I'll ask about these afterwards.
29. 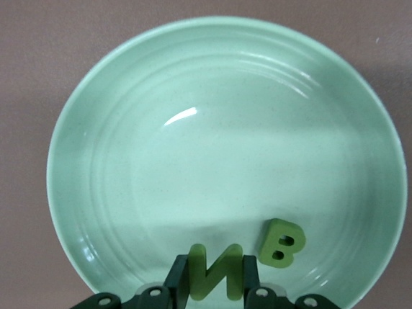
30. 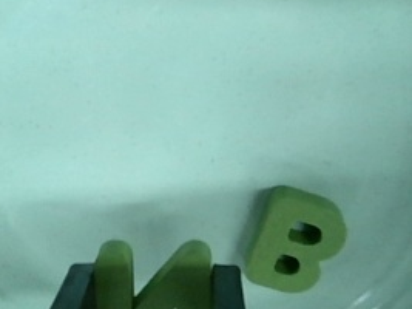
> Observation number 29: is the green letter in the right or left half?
right
